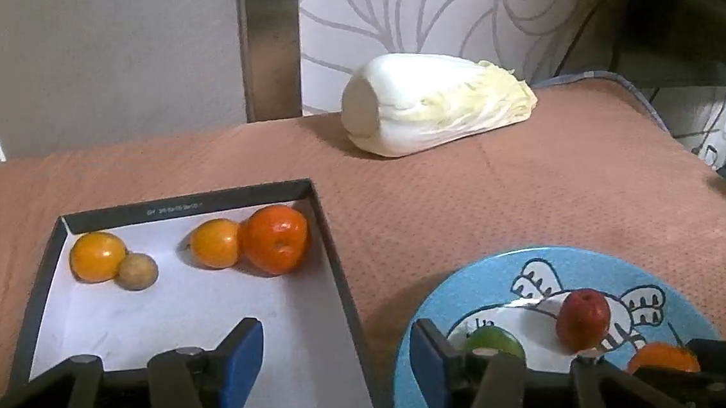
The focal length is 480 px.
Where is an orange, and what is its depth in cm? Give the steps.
Location: (275, 233)
Endpoints: (275, 205), (275, 274)
Apparent span = 274 - 205 = 69 px
Real span ≈ 4.1 cm
Distance from the camera = focal length * real span / apparent span = 480 * 4.1 / 69 = 28.5 cm
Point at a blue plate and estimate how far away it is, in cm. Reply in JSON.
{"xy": [515, 291], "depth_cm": 26.6}
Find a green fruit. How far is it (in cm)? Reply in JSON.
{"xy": [493, 335], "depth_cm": 22.9}
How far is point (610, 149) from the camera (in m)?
0.43
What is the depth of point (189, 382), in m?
0.09
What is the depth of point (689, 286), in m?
0.28
